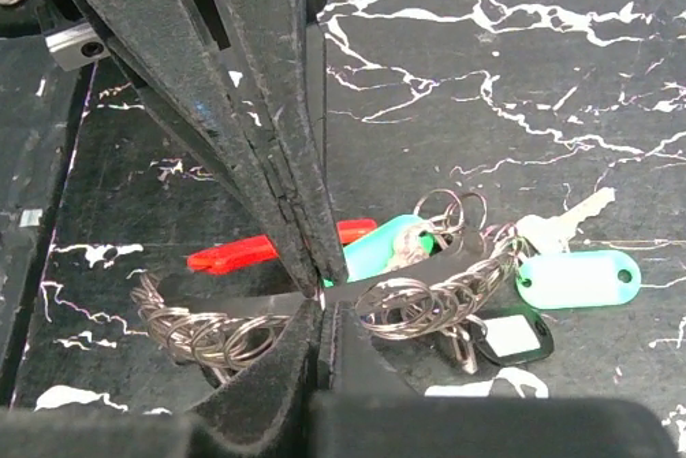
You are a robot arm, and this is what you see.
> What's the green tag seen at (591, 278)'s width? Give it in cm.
It's about 2.2 cm across.
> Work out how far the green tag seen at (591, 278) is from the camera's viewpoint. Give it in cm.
Approximately 23.4 cm.
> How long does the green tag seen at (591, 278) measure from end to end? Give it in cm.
Best guess, 4.9 cm.
